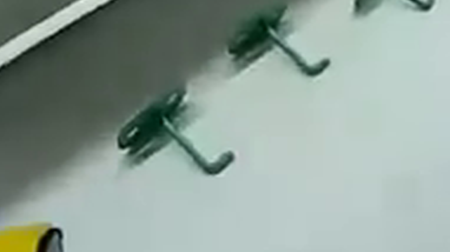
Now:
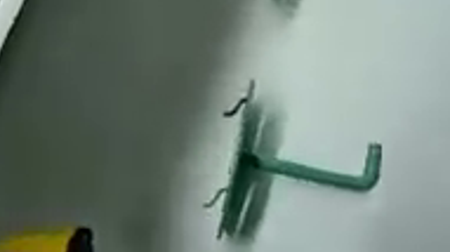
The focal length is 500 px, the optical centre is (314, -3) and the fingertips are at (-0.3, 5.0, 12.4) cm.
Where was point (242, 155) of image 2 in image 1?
[159, 116]
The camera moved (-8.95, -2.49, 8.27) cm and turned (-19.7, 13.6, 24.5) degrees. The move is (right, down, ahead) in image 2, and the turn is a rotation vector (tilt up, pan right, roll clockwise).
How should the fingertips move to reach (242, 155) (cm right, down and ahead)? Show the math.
Match in image 1: (159, 116)
Lens distortion: large, but it has little effect on this depth
Without the rotation = (159, 116) rotated by (19.7, -13.6, -24.5) degrees = (62, 31)
Disparity in x = 62 − 242 = -180 px
Pixels from centre = 62 − 314 = -252 px
Depth = (focal length × move right − pixels from centre × move ahead) ÷ disparity = (500 × (-8.95) − (-252) × 8.27) ÷ (-180) = (-4475 − (-2084.04)) ÷ (-180) = -2390.96 ÷ (-180) = 13.3 cm
Right of the camera ≈ -2.0 cm
Down from the camera ≈ 4.4 cm
Offset = (right, down, depth) − fingertips = (-2.0, 4.4, 13.3) − (-0.3, 5.0, 12.4) = (-1.7, -0.6, 0.9) cm
Between the fingers? maybe
